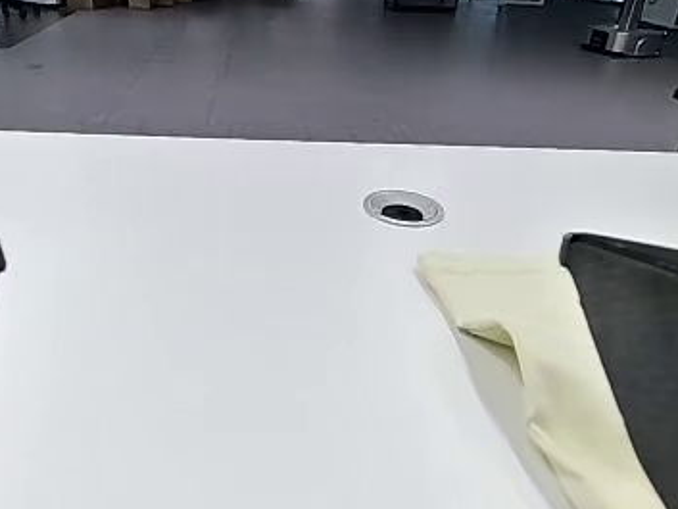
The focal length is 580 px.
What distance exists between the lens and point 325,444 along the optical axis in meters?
0.265

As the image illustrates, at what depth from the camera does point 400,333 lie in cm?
34.1

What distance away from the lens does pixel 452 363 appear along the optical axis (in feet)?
1.051

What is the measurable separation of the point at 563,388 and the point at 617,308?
236 mm

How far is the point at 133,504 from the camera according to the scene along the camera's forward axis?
231 millimetres

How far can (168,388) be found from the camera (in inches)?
11.28

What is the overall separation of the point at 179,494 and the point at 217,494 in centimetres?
1.5

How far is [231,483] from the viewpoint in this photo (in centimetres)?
24.3

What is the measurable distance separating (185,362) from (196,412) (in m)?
0.037

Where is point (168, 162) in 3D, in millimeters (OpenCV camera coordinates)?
(-155, -84, 521)

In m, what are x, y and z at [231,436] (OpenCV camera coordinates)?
(-0.049, 0.083, 0.265)

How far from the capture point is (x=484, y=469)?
0.260m

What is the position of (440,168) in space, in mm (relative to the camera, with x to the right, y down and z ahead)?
(98, -84, 559)

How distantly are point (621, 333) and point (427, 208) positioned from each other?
1.331 feet

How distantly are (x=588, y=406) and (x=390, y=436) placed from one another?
0.331 ft

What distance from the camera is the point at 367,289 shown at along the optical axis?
378 mm

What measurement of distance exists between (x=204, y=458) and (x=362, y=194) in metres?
0.293

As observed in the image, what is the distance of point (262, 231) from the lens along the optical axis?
43.2 centimetres
